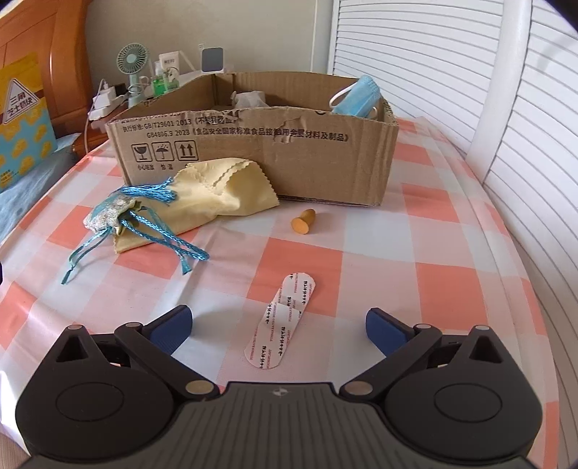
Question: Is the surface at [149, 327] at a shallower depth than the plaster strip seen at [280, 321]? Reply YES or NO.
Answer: YES.

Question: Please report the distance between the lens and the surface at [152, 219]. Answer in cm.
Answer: 17.5 centimeters.

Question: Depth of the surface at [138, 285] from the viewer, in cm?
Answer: 16.5 centimeters.

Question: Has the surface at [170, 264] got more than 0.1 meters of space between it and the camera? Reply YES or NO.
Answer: YES.

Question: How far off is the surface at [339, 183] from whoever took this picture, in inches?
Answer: 8.1 inches.

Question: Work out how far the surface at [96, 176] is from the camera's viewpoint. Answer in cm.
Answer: 26.7 centimeters.

